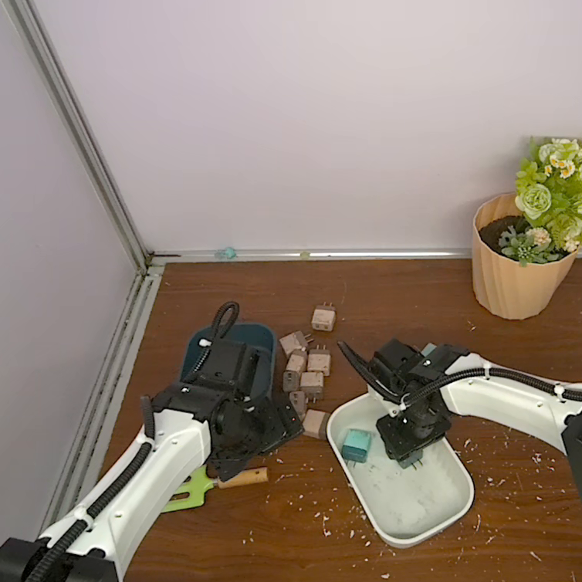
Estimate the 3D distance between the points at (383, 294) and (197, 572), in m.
0.609
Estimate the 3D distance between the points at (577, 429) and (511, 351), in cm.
58.5
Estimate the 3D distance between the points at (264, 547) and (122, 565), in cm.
42.5
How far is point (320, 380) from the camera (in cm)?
101.2
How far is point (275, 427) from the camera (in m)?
0.770
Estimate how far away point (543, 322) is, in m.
1.119
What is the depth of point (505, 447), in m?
0.947
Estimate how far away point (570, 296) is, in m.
1.130
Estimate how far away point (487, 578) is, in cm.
81.3
